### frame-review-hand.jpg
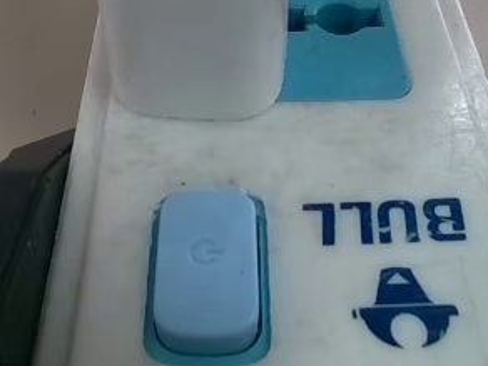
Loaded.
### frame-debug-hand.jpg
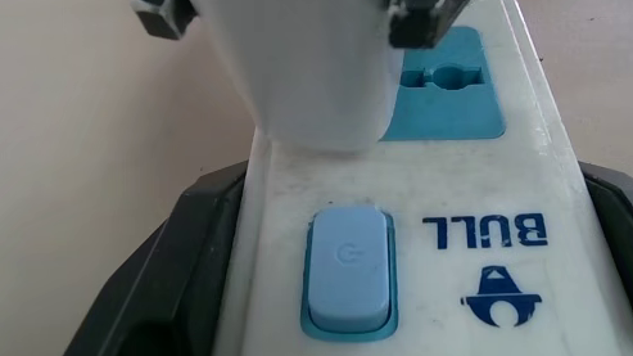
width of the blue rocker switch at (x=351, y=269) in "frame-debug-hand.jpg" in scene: 12 millimeters.
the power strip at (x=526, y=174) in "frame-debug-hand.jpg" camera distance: 88 millimeters.
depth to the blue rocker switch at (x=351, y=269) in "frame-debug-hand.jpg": 74 millimeters.
